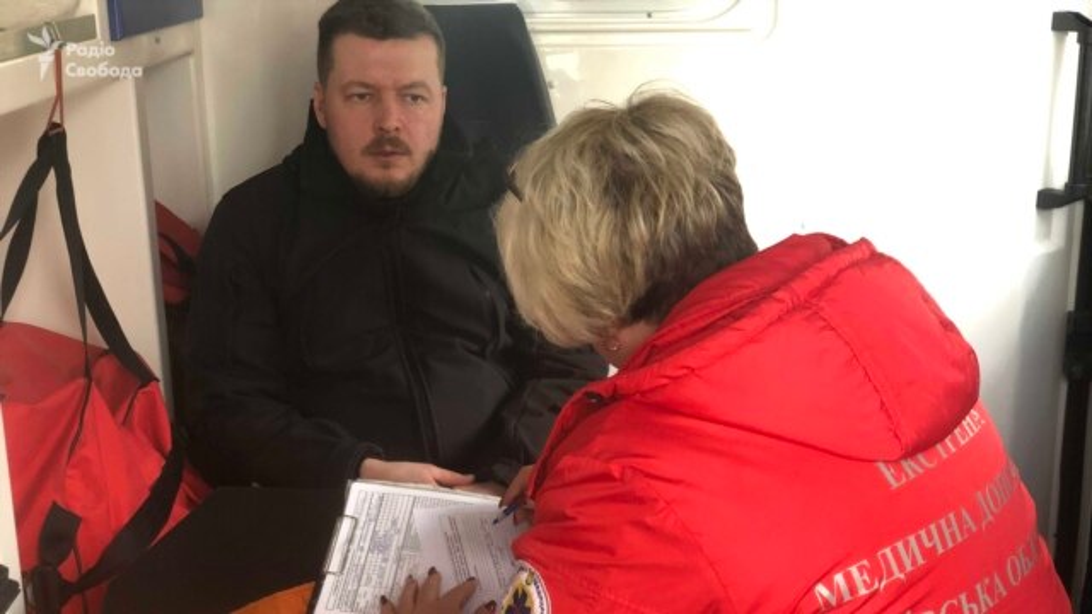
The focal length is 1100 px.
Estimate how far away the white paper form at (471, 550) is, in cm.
123.7
